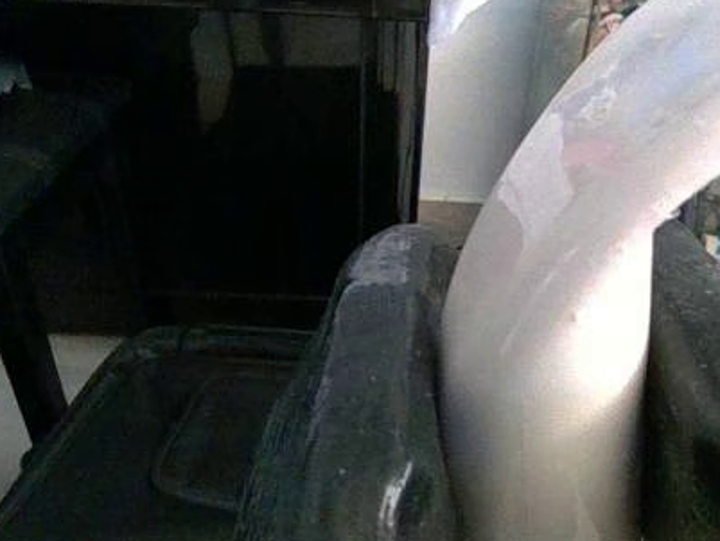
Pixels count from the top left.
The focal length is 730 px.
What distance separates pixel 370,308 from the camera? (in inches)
2.7
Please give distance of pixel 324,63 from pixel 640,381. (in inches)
33.8
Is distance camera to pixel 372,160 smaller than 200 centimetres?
Yep
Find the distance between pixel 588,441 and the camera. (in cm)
6.2
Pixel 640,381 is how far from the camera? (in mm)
62
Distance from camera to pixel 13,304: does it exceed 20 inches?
Yep
